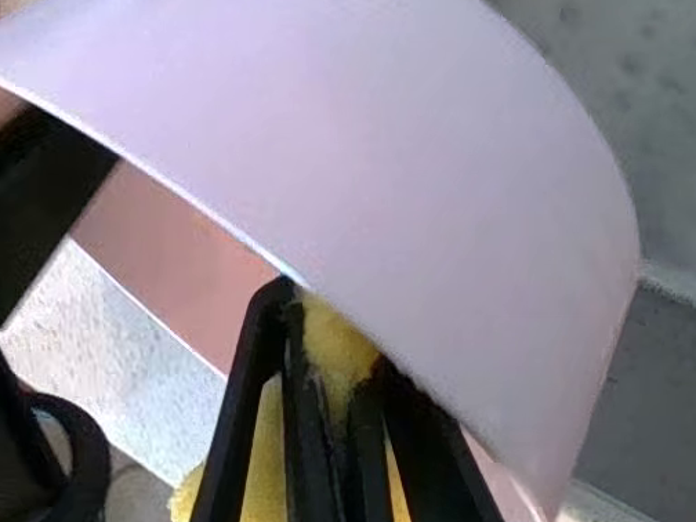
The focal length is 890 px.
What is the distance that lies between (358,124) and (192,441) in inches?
12.18

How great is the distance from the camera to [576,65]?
0.499 m

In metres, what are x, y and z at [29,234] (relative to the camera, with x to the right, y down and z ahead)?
(-0.063, -0.005, 0.172)

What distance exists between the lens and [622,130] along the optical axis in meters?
0.492

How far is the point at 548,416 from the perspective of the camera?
0.127 meters

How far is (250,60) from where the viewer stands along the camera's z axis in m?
0.117

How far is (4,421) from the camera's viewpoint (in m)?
0.173

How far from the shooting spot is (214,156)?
0.355ft

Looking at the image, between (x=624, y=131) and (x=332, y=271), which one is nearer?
(x=332, y=271)

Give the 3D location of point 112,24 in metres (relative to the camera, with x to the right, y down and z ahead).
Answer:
(-0.032, -0.032, 0.121)

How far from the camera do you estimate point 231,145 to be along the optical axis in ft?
0.360

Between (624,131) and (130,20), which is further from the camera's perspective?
(624,131)

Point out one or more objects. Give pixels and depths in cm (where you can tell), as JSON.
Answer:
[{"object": "yellow-and-green sponge", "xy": [191, 496]}, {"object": "pale pink bowl", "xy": [348, 122], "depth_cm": 11.7}]

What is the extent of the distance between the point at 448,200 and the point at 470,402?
1.04 inches

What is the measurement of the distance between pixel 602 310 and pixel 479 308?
1.23 inches

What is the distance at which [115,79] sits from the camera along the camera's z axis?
113 millimetres

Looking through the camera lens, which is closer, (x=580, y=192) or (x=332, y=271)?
(x=332, y=271)

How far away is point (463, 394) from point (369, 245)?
0.022 meters
